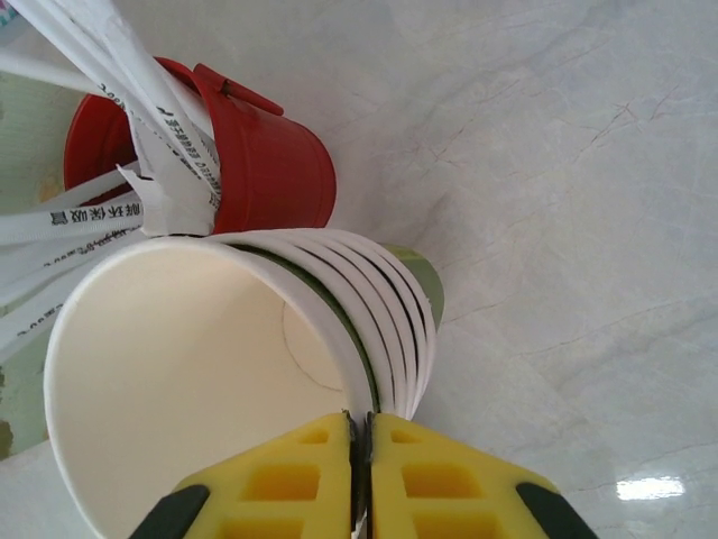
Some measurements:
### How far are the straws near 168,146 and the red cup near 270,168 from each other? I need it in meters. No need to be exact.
about 0.05 m

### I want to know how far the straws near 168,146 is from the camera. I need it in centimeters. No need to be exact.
about 18 cm

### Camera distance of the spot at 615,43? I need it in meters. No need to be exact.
about 0.22 m

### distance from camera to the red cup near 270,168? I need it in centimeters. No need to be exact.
about 21 cm

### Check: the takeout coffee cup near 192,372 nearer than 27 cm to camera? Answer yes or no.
yes

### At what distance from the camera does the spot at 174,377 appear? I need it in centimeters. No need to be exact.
about 14 cm

